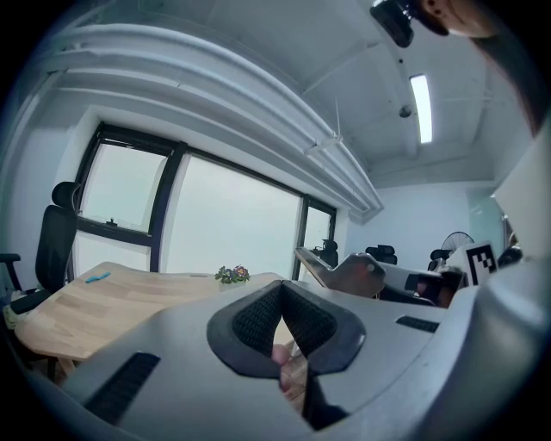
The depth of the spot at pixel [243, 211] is one thousand four hundred twelve millimetres.
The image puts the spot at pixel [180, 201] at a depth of one thousand thirty-six millimetres.
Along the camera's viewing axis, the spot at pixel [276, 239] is one thousand six hundred eighty-two millimetres out.
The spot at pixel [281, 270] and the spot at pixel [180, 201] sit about one thousand four hundred sixty millimetres from each other.
